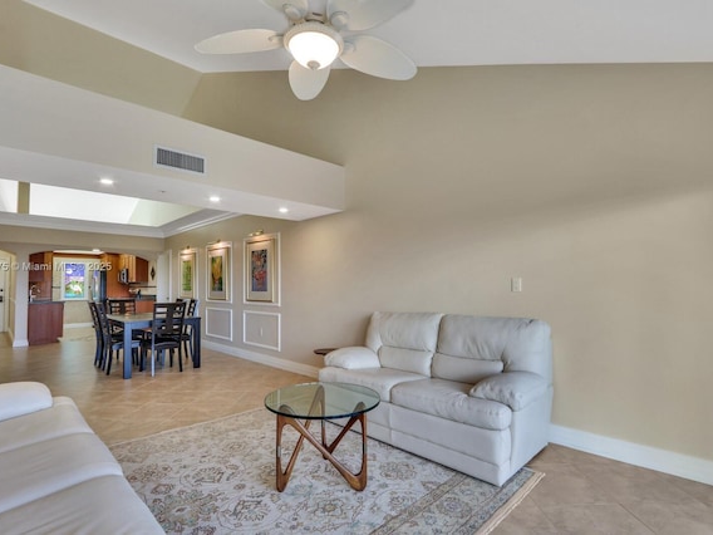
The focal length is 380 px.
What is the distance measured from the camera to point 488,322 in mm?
3201

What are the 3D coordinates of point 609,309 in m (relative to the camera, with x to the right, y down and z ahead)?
(1.89, 0.31, 2.87)

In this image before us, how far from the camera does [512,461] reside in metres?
2.47

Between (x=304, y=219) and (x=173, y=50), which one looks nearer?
(x=173, y=50)

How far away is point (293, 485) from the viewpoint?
2.39 m

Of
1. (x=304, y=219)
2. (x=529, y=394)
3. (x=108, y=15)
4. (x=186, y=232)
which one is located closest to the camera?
(x=529, y=394)

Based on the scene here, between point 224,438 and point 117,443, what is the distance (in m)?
0.82

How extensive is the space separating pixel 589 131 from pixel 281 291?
13.9 ft

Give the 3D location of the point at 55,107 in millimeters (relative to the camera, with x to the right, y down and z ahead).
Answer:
(-2131, -1133, 2675)

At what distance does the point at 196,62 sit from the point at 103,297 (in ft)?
33.7

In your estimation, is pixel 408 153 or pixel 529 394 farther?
pixel 408 153

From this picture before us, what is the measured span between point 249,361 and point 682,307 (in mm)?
5561

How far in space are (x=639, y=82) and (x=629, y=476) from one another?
2.75 metres

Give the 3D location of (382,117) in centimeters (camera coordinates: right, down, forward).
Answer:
(29, -171, 434)

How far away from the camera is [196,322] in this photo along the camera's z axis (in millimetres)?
5919

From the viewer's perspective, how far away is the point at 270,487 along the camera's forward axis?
237 centimetres

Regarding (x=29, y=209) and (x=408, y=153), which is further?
(x=29, y=209)

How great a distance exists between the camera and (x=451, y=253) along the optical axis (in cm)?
375

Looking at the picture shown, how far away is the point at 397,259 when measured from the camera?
4.22 metres

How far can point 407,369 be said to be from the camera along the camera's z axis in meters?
3.51

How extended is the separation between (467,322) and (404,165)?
1847 millimetres

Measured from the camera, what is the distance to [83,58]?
13.0ft

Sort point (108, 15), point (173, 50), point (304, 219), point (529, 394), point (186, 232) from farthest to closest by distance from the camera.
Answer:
1. point (186, 232)
2. point (304, 219)
3. point (173, 50)
4. point (108, 15)
5. point (529, 394)
